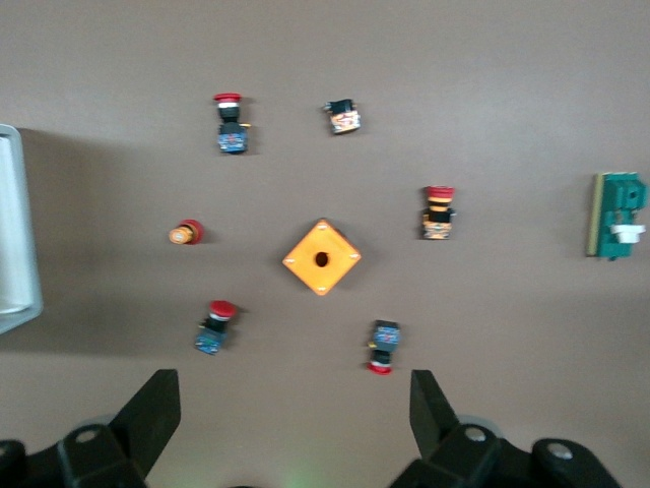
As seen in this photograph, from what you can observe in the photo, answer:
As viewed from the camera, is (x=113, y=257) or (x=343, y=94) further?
(x=113, y=257)

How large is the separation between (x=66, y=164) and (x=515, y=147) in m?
0.655

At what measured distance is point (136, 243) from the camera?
1.960 feet

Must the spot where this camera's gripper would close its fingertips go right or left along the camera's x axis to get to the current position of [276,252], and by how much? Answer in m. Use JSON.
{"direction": "left", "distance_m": 0.067}

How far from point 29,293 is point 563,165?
2.684 ft

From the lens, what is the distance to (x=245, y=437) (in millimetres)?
660

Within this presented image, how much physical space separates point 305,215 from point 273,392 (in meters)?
0.297

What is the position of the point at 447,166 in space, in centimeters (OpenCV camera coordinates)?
(17.2, -11.9, 56.8)

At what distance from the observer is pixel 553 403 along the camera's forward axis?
2.092 feet

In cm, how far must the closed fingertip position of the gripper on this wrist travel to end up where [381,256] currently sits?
44.3

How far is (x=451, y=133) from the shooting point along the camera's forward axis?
0.559 m

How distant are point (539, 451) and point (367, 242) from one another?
0.496 m

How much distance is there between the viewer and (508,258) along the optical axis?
0.593m

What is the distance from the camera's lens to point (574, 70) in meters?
0.541

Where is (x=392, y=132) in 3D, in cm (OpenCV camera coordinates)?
(9.2, -16.5, 56.0)

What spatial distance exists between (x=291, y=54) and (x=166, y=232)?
31.6cm

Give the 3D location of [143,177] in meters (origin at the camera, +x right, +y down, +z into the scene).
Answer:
(-0.271, -0.105, 0.578)

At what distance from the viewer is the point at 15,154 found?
56.3 centimetres

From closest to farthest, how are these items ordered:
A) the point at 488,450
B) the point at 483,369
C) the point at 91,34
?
the point at 488,450
the point at 91,34
the point at 483,369

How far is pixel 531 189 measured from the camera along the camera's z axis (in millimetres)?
572

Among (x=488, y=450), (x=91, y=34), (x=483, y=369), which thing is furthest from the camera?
(x=483, y=369)

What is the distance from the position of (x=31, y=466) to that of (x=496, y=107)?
60.5cm

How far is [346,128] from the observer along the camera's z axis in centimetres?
53.4

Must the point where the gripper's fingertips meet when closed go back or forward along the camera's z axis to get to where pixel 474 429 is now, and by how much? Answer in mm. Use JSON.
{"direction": "back", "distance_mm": 55}

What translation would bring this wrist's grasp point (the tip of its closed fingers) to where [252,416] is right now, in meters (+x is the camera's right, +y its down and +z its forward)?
(-0.115, 0.216, 0.488)

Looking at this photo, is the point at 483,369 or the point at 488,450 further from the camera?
the point at 483,369
